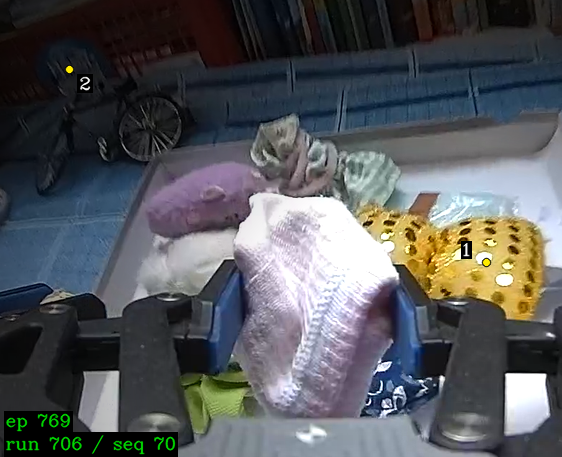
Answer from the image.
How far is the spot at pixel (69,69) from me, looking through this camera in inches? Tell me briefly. 20.5 in from the camera.
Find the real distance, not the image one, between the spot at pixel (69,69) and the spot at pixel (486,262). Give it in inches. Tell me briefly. About 18.4 in.
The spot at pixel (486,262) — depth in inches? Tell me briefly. 9.1 in or so.
